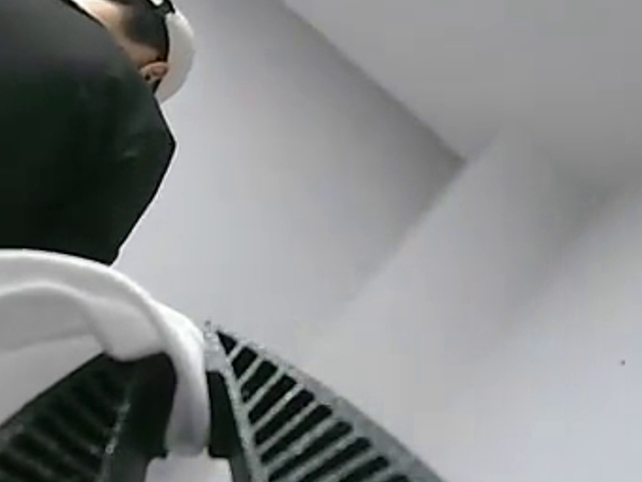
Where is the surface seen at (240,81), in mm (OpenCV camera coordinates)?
(-173, -342, 1813)

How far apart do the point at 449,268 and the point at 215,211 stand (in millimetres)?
477

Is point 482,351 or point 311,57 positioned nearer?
point 482,351

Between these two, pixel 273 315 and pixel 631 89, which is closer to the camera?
pixel 631 89

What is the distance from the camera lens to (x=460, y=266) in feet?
5.30

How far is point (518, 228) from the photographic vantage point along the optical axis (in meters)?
1.66

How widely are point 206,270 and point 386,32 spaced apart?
59.7 centimetres

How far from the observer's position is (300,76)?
184.4cm

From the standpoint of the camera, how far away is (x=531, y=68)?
5.091 ft

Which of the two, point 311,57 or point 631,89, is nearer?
point 631,89

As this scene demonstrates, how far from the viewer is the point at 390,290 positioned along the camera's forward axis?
158.4 cm

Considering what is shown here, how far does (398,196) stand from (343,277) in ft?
0.71

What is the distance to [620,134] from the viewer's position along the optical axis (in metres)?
1.54

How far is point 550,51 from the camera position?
1498 millimetres

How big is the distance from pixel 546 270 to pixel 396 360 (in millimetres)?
348

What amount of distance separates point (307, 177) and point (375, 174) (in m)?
0.15

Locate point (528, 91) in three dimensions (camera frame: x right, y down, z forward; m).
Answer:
(0.380, -0.277, 1.598)

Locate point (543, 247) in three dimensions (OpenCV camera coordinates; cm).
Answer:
(41.7, 1.1, 165.6)

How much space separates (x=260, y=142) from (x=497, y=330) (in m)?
0.61

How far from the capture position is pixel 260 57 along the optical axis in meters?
1.84

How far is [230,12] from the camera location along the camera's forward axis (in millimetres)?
1851
